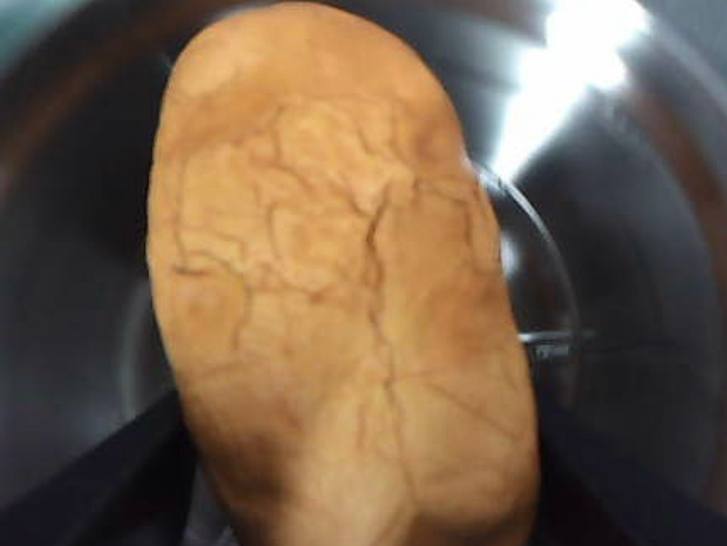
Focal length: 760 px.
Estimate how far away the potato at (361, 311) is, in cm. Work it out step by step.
Actual span ≈ 4.7 cm
Edge pixels: (168, 353), (504, 281)
Apparent span = √((504 - 168)² + (353 - 281)²) = 344 px
Distance = focal length × actual span / apparent span = 760 × 4.7 / 344 = 10.4 cm
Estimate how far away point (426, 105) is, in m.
0.109
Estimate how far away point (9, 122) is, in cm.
14.5
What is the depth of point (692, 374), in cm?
14.3
